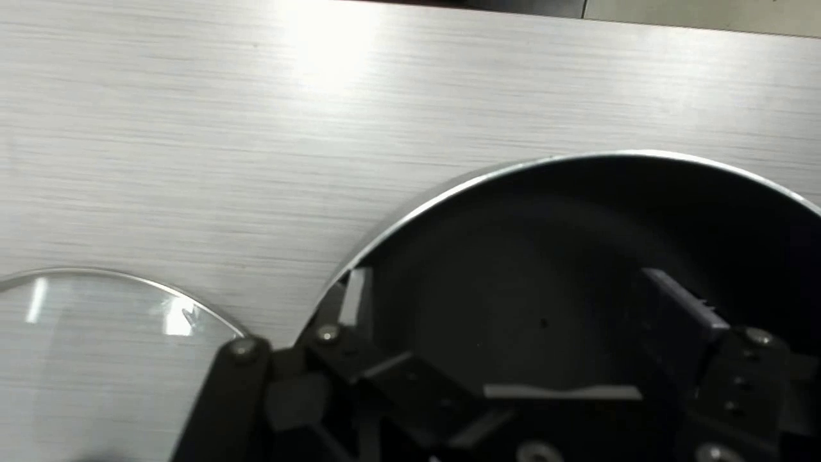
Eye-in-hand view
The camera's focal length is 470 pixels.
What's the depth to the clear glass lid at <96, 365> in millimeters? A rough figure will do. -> 264 mm
